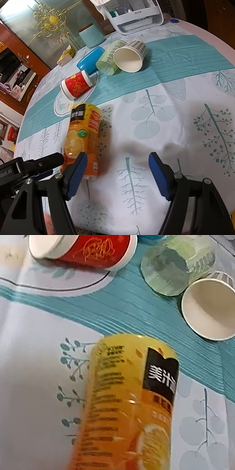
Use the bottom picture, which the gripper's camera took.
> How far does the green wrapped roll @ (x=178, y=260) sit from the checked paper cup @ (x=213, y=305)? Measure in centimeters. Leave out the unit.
6.9
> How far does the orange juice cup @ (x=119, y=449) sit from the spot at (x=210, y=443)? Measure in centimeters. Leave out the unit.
16.5
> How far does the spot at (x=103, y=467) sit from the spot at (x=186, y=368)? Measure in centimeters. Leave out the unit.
18.0
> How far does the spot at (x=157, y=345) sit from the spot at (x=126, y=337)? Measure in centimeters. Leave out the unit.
1.9
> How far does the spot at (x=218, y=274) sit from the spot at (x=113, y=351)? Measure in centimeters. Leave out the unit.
21.8
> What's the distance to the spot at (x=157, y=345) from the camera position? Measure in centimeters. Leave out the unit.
16.6
